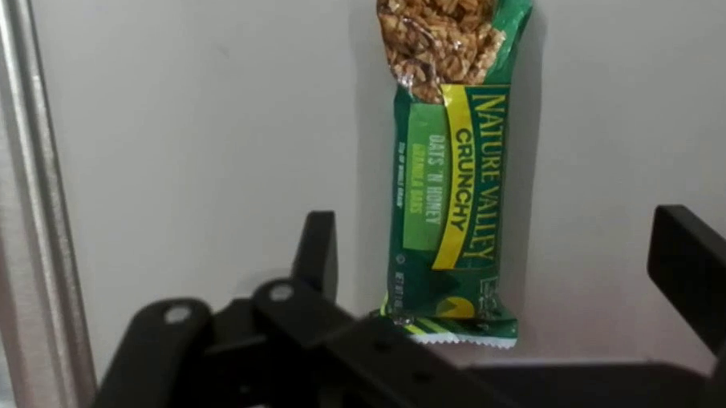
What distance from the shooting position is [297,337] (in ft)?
0.329

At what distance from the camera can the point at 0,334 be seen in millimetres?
261

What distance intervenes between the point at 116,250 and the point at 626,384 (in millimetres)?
207

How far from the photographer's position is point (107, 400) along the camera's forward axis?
89mm

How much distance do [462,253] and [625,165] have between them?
76 millimetres

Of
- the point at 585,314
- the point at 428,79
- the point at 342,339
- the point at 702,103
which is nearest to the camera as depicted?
the point at 342,339

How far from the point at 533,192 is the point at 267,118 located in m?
0.108

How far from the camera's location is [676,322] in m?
0.244

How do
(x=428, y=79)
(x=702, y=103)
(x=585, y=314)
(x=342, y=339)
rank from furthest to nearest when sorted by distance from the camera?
(x=585, y=314) > (x=702, y=103) > (x=428, y=79) > (x=342, y=339)

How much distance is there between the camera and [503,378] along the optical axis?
0.302 feet

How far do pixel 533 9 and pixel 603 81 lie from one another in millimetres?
39

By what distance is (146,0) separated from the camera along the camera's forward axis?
8.40 inches

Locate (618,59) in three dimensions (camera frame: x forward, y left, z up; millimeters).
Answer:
(214, -96, 54)

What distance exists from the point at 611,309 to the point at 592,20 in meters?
0.118

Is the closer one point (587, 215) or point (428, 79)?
point (428, 79)

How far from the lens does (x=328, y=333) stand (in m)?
0.098

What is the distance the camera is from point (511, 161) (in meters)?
0.227

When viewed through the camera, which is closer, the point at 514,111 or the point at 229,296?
the point at 514,111

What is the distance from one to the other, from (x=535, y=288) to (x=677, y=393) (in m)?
0.157

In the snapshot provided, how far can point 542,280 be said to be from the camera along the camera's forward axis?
241 millimetres

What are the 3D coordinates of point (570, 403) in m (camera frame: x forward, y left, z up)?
(0.086, -0.030, -0.029)

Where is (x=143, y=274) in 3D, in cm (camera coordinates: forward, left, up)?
(24.5, 8.9, -2.8)

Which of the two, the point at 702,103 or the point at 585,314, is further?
the point at 585,314
